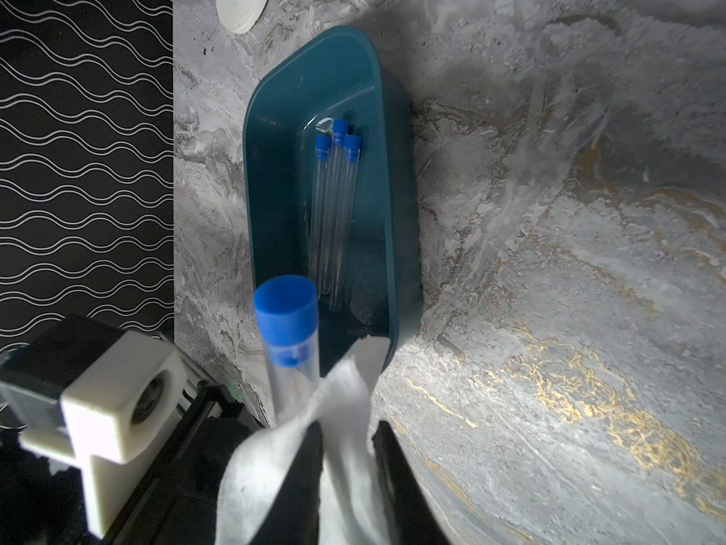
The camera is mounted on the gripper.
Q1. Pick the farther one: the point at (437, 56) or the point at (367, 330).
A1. point at (367, 330)

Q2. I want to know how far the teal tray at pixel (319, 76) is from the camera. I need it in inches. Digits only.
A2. 10.2

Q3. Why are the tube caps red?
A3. The tube caps are blue, not red.

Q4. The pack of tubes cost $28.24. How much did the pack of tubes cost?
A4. $28.24

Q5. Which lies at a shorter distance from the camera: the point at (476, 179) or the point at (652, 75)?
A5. point at (652, 75)

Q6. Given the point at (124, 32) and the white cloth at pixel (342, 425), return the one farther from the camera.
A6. point at (124, 32)

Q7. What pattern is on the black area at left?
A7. White wavy lines

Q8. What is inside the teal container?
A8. Three clear capped tubes are inside the teal container.

